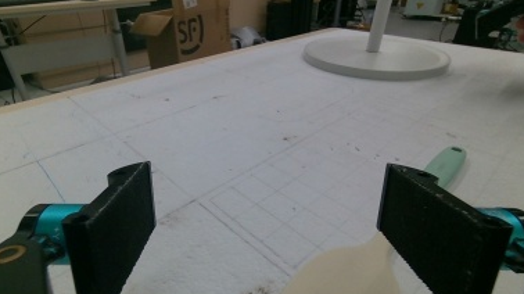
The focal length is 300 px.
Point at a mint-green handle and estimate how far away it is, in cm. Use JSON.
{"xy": [444, 167], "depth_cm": 21.5}
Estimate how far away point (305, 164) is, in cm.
23.1
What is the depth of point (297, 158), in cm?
23.8
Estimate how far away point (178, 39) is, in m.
1.720
